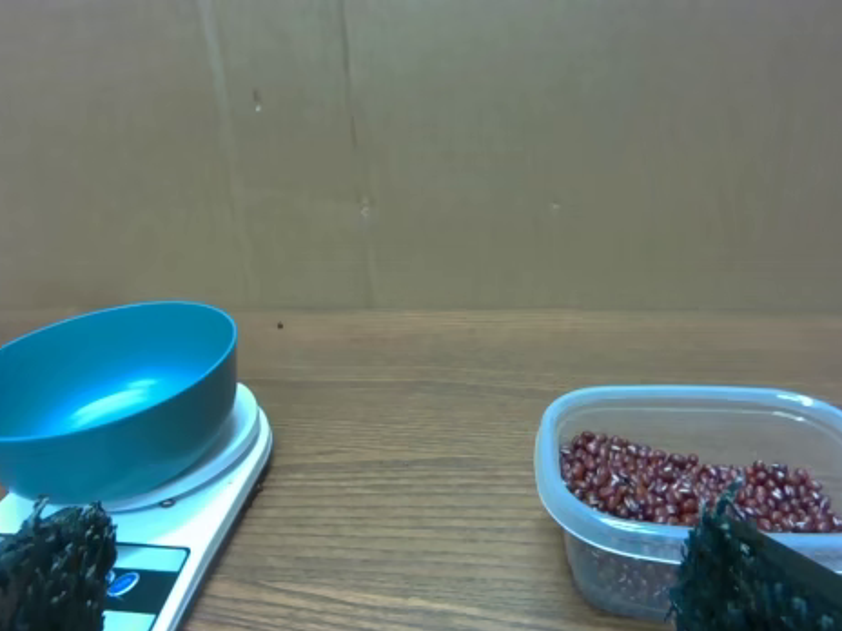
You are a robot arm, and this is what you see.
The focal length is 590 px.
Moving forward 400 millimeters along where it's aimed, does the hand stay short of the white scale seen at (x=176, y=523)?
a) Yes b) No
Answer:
b
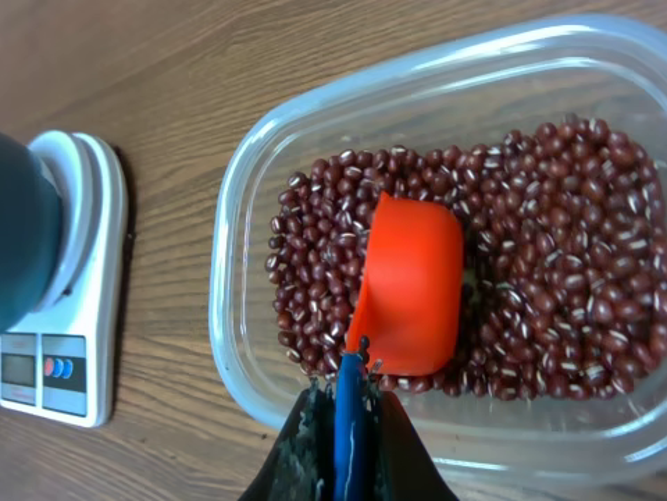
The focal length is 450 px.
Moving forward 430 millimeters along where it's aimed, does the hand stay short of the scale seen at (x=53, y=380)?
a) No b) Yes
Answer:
a
